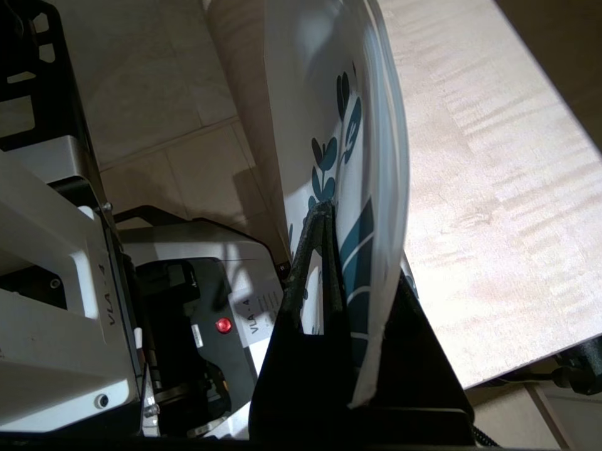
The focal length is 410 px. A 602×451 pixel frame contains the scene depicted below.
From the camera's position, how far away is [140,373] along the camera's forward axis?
37.2 cm

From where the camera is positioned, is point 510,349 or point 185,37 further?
point 185,37

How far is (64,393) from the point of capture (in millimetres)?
303

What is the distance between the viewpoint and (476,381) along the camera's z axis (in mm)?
213

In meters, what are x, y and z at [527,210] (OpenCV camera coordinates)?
(0.140, -0.010, 0.245)

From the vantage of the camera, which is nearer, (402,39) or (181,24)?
(402,39)

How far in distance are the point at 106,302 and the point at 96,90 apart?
114.4 centimetres

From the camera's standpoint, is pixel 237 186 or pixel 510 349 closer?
pixel 510 349

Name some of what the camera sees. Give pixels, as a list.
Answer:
- bag [341, 124]

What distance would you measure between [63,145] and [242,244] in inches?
15.80

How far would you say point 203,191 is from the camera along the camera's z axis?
111.7 cm

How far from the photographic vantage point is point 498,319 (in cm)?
22.3

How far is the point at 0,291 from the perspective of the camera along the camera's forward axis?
0.214 m

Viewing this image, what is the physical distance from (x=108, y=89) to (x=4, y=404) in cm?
121.8

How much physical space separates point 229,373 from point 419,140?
0.580 metres

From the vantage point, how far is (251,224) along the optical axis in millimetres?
1080

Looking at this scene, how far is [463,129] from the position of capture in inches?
10.46

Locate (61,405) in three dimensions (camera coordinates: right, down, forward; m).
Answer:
(-0.200, 0.150, 0.333)
